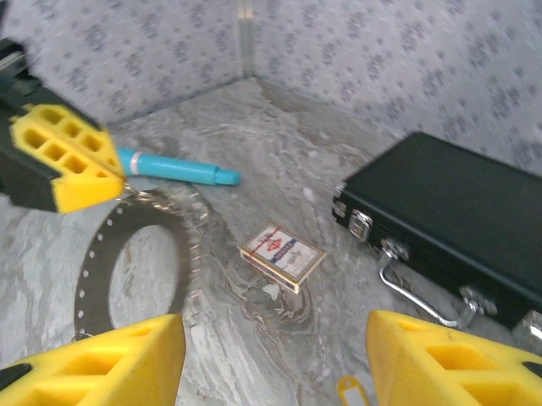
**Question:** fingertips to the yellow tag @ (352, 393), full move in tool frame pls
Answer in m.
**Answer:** 0.072 m to the right, then 0.208 m down, then 0.123 m forward

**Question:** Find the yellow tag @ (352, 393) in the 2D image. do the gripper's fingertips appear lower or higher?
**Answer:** higher

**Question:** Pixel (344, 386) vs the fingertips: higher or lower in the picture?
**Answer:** lower

